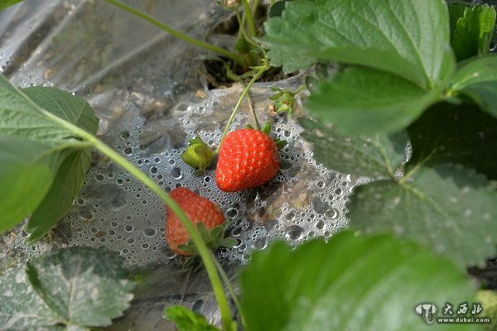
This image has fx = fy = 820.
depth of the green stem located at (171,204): 354mm
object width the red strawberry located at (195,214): 32mm
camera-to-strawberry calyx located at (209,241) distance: 420mm
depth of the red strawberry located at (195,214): 424mm
